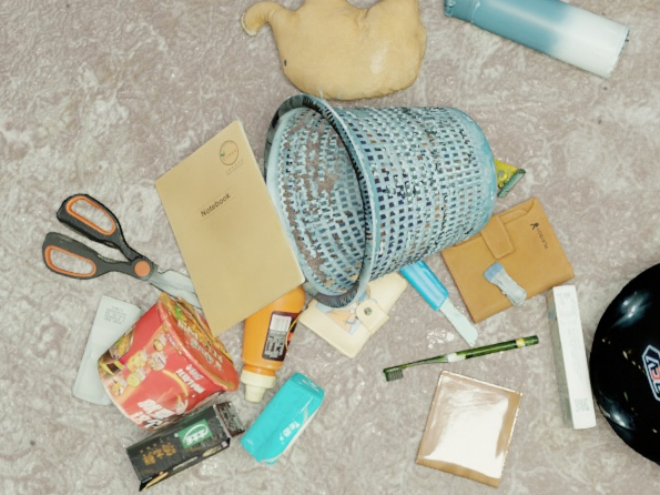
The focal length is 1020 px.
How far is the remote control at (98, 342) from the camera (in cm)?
120.5
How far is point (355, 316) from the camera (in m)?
1.19
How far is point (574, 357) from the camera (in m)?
1.14
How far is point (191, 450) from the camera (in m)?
1.11
